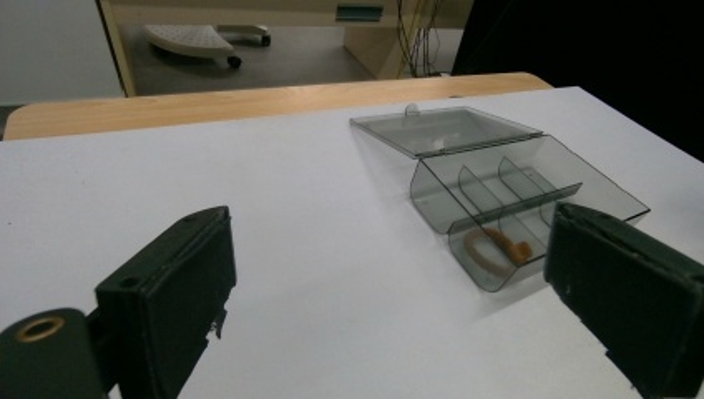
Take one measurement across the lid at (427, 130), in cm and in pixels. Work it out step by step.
True size ~ 19.5 cm
Edges: (364, 130), (538, 130)
Apparent size = 538 - 364 = 174 px
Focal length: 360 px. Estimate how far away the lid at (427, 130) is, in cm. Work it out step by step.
Depth = focal length * true size / apparent size = 360 * 19.5 / 174 = 40.3 cm
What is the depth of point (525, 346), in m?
0.251
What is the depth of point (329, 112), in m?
0.425
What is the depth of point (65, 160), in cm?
29.9
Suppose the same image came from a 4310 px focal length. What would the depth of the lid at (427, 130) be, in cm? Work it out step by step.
Depth = focal length * true size / apparent size = 4310 * 19.5 / 174 = 483.0 cm
